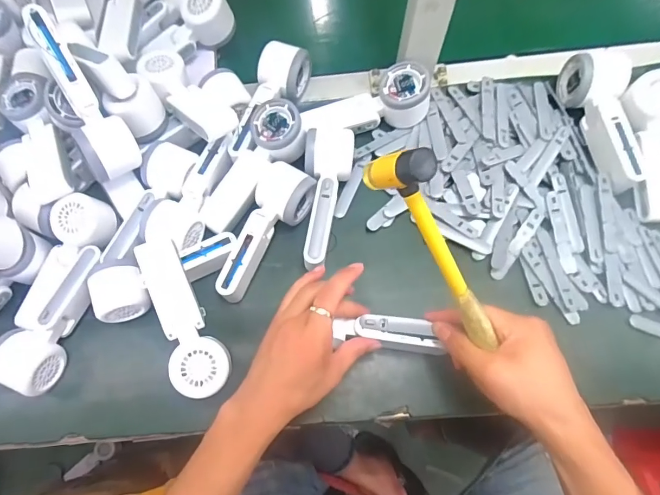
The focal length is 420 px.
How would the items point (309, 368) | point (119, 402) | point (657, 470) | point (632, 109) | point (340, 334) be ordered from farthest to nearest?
point (657, 470), point (632, 109), point (119, 402), point (340, 334), point (309, 368)

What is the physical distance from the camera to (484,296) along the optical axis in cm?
48.8

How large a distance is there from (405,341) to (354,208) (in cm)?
17.8

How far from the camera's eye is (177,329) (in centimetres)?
40.1

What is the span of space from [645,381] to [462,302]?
24.4 centimetres

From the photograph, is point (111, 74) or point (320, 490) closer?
point (111, 74)

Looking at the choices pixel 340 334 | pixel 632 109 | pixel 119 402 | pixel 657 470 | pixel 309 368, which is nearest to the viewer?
pixel 309 368

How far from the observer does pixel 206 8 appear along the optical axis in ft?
1.77

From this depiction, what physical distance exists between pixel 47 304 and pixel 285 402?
0.917ft

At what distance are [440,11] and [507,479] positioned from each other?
60.4 cm

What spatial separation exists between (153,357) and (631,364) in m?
0.53

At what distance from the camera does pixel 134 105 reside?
0.46m

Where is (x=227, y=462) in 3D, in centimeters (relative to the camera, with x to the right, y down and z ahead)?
(-9.0, 18.8, 34.4)

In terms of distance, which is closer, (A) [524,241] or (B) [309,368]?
(B) [309,368]

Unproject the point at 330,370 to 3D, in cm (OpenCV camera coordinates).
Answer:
(-0.1, 11.4, 37.9)

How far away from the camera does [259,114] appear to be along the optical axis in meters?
0.49

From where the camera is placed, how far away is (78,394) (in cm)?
44.2

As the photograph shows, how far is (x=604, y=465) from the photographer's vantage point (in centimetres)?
32.5

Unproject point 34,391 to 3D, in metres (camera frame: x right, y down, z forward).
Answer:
(-0.300, 0.146, 0.388)

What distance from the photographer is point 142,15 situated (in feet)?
1.79

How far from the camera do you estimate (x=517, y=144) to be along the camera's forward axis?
533 millimetres

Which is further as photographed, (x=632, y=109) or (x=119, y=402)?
(x=632, y=109)

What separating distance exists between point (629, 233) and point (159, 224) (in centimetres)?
52.0
